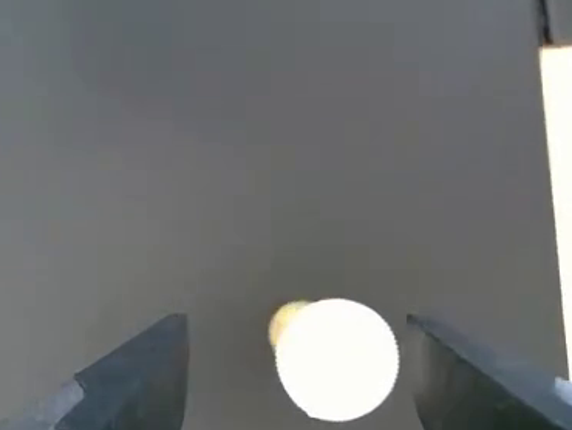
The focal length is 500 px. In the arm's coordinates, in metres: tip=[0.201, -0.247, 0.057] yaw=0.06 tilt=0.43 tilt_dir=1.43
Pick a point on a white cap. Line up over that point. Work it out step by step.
White cap: pixel (336, 342)
Going straight down, the gripper lands at: (292, 340)
Gap right in the image ≈ 0.010 m
Gap up in the image ≈ -0.001 m
Image right, in the arm's axes = (cos(yaw), sin(yaw)) = (cos(0.06), sin(0.06)) = (0.998, 0.060)
Image up, in the arm's axes = (-sin(yaw), cos(yaw)) = (-0.060, 0.998)
Move = gap right · image right + gap up · image up = 0.010 · (0.998, 0.060) + (-0.001) · (-0.060, 0.998) = (0.010, 0.000) m
Goal = tip + move = (0.201, -0.247) + (0.010, 0.000) = (0.211, -0.247) m
Length of the move = √(0.010² + 0.000²) = 0.010 m
Lined up already (within 0.02 m)? 0.010 < 0.02, so yes
